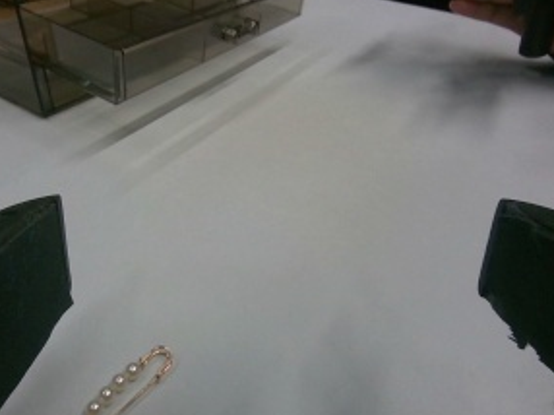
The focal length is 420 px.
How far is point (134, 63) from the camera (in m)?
0.229
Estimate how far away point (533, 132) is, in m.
0.309
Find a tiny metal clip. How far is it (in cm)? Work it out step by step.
Position in the image: (126, 377)
Opposite edges: (114, 377), (136, 402)
Size in pixels = sqrt((136 - 114)^2 + (402 - 377)^2) = 33 px
Actual size ≈ 1.2 cm
Depth = focal length * actual size / size in pixels = 420 * 1.2 / 33 = 15.3 cm
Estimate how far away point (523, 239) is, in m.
0.077
